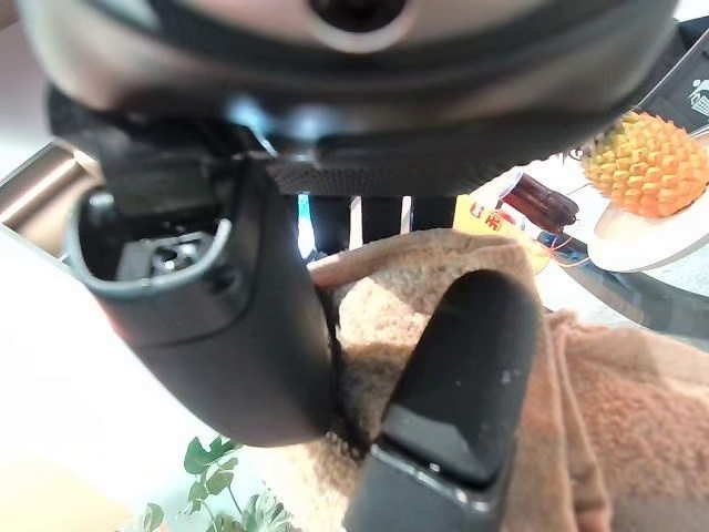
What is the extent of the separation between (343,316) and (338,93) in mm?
58

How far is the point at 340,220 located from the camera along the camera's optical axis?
0.435ft

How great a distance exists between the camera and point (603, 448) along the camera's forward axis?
0.081 metres

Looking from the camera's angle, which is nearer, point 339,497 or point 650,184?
point 339,497

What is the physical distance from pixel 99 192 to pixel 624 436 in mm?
124

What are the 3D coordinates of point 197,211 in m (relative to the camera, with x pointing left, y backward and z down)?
(0.025, -0.054, -0.011)

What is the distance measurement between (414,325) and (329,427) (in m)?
0.035

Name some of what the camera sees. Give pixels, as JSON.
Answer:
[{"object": "white plate", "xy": [629, 245]}, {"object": "fabric", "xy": [576, 388]}]

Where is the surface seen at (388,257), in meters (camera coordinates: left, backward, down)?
(-0.011, -0.096, -0.006)

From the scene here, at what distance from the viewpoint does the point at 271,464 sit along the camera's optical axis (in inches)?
3.84

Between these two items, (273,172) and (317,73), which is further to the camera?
(273,172)

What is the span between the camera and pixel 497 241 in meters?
0.095

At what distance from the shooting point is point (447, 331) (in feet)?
0.218

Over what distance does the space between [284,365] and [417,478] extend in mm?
32

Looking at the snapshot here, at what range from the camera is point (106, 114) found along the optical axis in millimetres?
49

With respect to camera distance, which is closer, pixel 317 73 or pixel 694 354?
pixel 317 73

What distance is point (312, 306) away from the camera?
75 millimetres

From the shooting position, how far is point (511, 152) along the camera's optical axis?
0.187 ft
